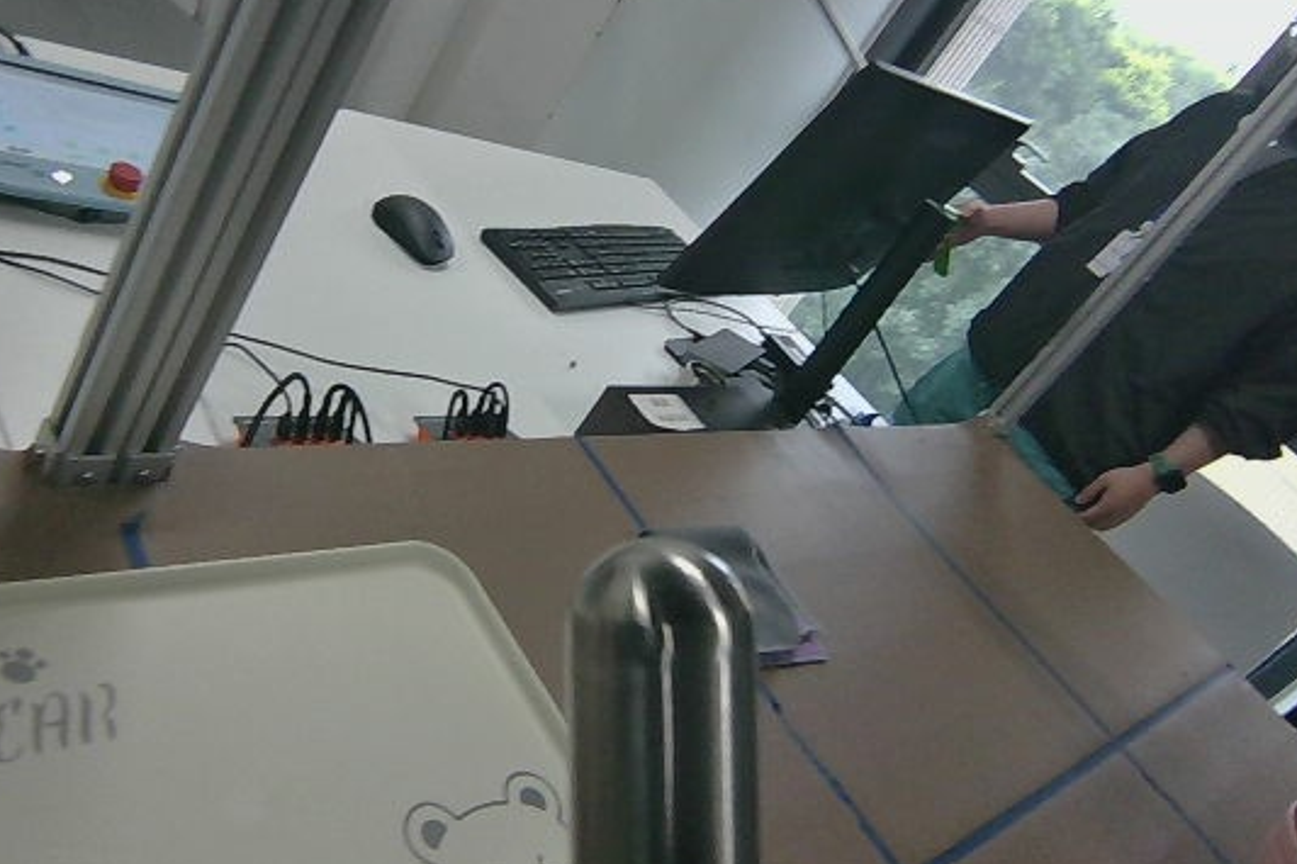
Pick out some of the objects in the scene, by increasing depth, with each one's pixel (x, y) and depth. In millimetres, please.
black computer mouse: [410, 222]; 1143 mm
black keyboard: [599, 266]; 1321 mm

